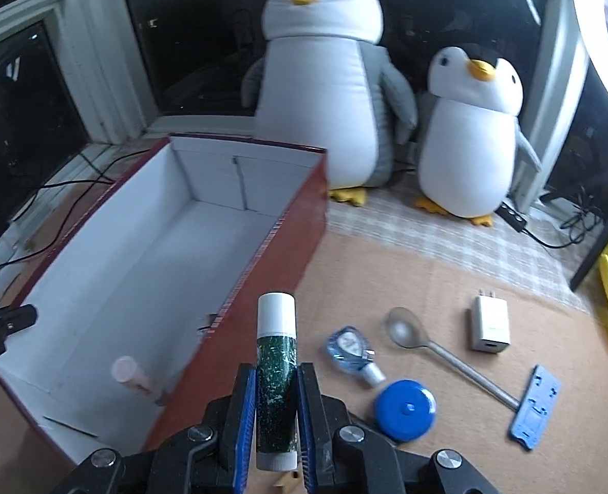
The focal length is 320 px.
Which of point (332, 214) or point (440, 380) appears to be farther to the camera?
point (332, 214)

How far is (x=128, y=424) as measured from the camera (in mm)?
211

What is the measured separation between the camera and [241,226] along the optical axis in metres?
0.365

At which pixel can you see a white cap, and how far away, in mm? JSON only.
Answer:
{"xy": [277, 315], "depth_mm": 127}

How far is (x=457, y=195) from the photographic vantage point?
33.7 cm

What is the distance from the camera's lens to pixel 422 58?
350 mm

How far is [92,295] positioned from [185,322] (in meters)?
0.111

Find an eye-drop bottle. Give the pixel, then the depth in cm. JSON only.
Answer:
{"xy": [351, 348], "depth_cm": 24.6}

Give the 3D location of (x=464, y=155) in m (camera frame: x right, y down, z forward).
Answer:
(0.175, -0.104, 0.306)

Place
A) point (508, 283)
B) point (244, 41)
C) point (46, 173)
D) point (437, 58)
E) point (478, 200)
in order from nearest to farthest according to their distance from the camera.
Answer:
point (437, 58), point (508, 283), point (478, 200), point (46, 173), point (244, 41)

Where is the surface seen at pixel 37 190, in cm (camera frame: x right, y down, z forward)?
(-48.6, -12.7, 42.9)

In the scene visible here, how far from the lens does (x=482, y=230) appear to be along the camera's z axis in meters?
0.361

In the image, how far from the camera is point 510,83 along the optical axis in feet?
0.813

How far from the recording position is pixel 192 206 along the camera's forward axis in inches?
15.55

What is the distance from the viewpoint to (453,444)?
0.200 meters

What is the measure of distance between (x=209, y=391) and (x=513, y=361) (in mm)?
274

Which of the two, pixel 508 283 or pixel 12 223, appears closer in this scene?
pixel 508 283

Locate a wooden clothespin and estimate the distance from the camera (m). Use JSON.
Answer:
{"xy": [287, 484], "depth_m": 0.181}

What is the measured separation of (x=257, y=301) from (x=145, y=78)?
54.6cm

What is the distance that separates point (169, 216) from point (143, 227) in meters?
0.045
